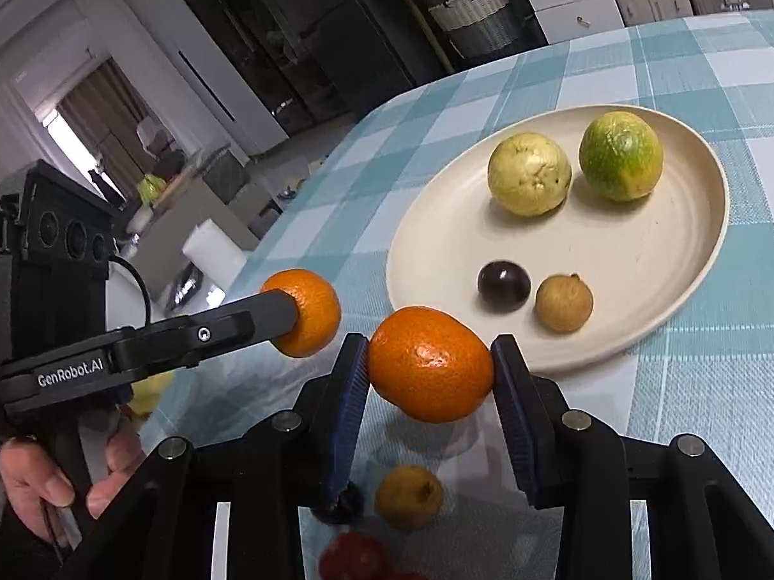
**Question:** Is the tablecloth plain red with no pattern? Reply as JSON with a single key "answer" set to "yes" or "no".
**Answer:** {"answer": "no"}

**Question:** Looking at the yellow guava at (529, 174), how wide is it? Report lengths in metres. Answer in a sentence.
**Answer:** To fit around the yellow guava at (529, 174), the fingers should spread 0.048 m.

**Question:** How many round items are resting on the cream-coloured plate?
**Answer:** Four items

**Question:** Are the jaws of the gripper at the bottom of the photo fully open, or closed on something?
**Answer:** The gripper is closed on an orange fruit.

